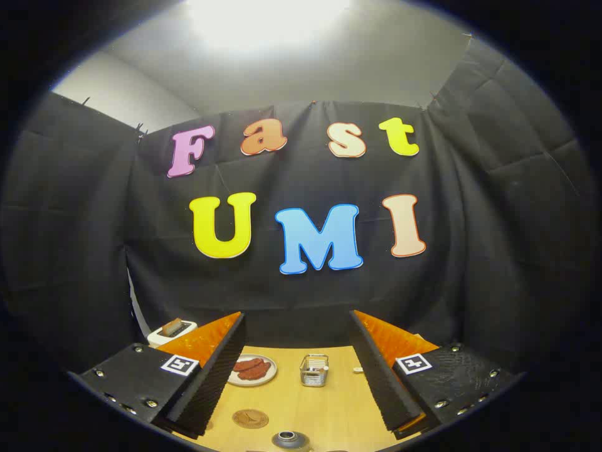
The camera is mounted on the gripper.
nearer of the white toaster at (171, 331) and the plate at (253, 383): the plate
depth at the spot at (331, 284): 73.9 cm
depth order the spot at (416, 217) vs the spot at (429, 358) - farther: the spot at (416, 217)
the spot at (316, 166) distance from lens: 79.5 cm
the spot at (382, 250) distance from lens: 74.9 cm
